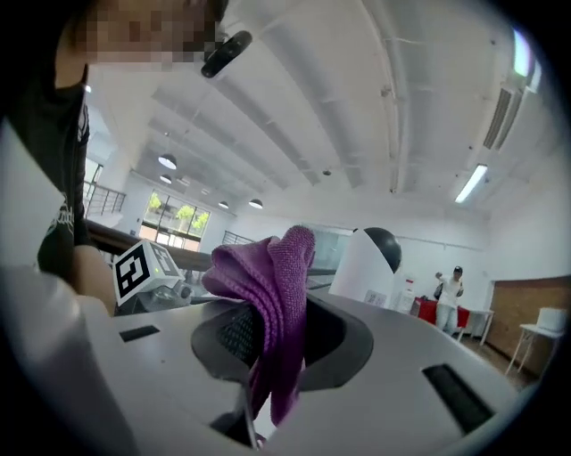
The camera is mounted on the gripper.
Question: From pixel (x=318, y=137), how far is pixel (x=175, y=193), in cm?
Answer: 669 cm

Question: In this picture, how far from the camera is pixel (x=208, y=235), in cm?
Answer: 709 cm

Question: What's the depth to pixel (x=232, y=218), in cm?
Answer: 799 cm

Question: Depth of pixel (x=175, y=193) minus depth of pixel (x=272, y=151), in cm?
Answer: 147 cm

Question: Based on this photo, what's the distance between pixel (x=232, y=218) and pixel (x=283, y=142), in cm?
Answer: 599 cm

